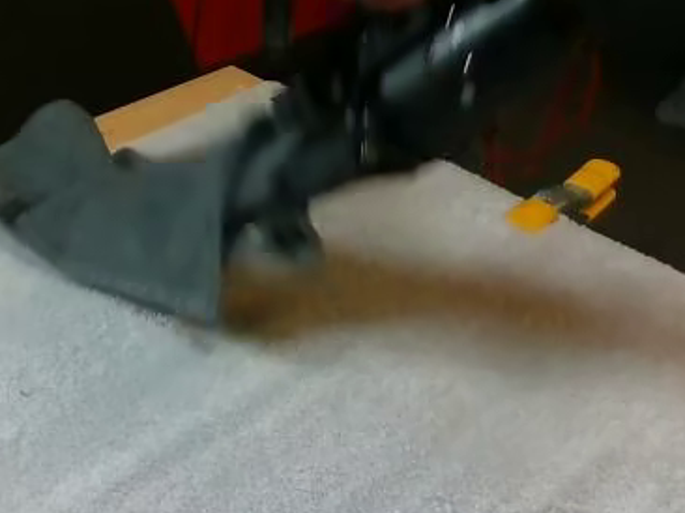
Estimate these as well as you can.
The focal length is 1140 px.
<question>how far apart the surface at (304, 190) and the surface at (481, 381)</question>
<answer>154 mm</answer>
<question>If I drew a straight line from the surface at (122, 272) to the surface at (584, 199), how long would it be?</question>
<answer>345 mm</answer>
<question>Check which of the surface at (203, 326) and the surface at (641, 210) is farther from the camera.</question>
<answer>The surface at (641, 210)</answer>
<question>For this photo, is the surface at (584, 199) or the surface at (304, 190) closer to the camera?</question>
<answer>The surface at (304, 190)</answer>
<question>How much distance separates the camera from the surface at (481, 381)?</question>
<answer>649 mm</answer>
<question>Guess how far the surface at (122, 272) is from the lens.</question>
<answer>685 mm</answer>
<question>So how far away from us is the surface at (528, 416) in this picture?</question>
<answer>627 mm</answer>
